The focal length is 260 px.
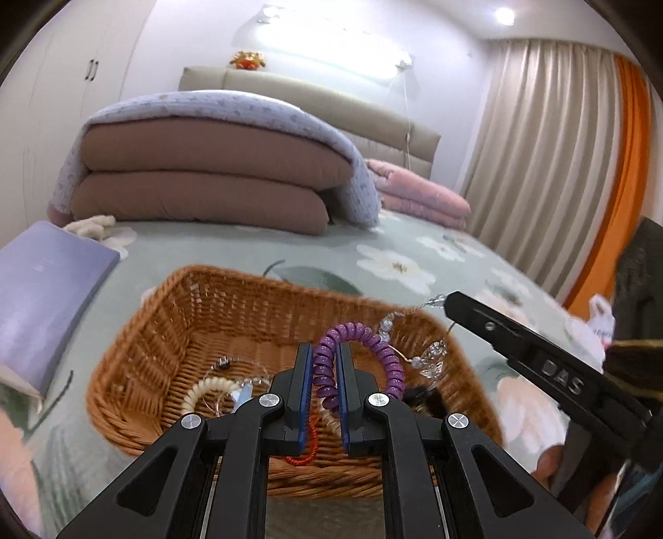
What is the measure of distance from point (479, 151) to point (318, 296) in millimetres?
2379

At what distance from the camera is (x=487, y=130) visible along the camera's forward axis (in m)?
1.650

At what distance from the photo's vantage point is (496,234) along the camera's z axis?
165.7 centimetres

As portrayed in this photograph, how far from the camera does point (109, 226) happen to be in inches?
12.82

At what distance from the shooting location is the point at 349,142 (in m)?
0.537

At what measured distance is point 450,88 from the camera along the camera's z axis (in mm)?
1534

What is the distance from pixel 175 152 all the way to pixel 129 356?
1.409 feet

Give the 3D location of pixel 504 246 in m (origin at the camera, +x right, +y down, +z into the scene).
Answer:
(1.347, -0.282, 1.578)

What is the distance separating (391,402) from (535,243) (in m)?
1.927

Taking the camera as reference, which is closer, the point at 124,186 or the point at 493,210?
the point at 124,186

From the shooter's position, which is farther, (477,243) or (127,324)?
(477,243)

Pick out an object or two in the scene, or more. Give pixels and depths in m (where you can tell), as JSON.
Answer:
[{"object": "purple spiral coil bracelet", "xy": [373, 344]}, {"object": "red cord", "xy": [308, 450]}, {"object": "pink blanket", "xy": [418, 194], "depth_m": 1.189}, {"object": "cream bead bracelet", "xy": [207, 389]}, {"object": "strand", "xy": [430, 356]}, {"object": "woven wicker basket", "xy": [173, 331], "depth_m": 0.191}]

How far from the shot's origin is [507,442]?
0.195m

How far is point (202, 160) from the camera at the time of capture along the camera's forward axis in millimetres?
419

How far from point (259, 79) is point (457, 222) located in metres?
1.471

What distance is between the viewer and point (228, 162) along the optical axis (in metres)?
0.444

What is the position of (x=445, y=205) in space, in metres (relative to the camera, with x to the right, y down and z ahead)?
(0.654, -0.432, 1.251)

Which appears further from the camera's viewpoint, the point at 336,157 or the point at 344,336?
the point at 336,157
